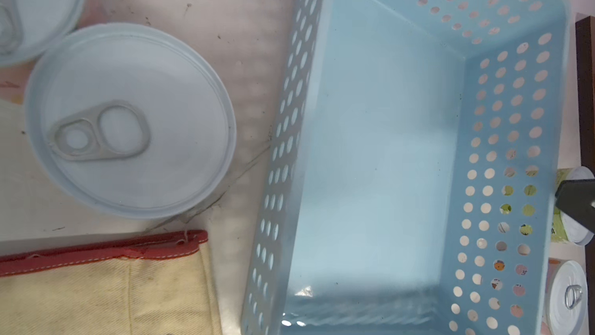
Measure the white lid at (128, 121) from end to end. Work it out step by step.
Actual size ≈ 7.3 cm
Opposite edges: (91, 205), (168, 34)
Apparent size = sqrt((168 - 91)^2 + (205 - 34)^2) = 188 px
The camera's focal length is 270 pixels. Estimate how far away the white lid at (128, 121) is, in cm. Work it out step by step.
Depth = focal length * actual size / apparent size = 270 * 7.3 / 188 = 10.5 cm
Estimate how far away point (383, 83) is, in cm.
23.4
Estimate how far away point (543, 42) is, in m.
0.210
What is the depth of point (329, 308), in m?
0.216
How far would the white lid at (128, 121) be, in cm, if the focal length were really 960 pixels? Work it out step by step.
Depth = focal length * actual size / apparent size = 960 * 7.3 / 188 = 37.3 cm
